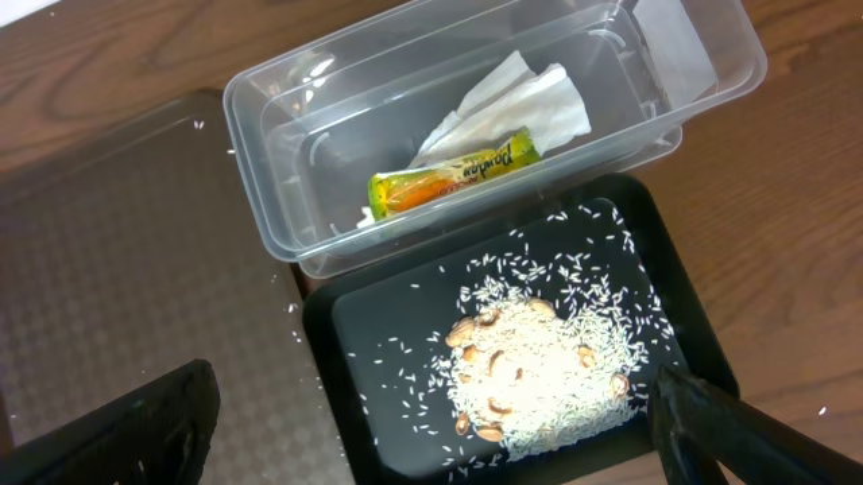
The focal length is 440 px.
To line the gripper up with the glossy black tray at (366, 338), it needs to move 0.051 m left.
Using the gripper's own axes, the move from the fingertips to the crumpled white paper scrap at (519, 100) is 0.069 m right, 0.030 m up and 0.282 m forward.
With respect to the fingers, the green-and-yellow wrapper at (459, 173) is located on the right.
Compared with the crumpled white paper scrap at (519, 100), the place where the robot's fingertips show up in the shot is lower.
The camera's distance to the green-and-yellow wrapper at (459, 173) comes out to 0.332 m.
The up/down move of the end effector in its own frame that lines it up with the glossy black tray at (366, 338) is 0.147 m down.
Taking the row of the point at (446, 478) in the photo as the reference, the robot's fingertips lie above it.
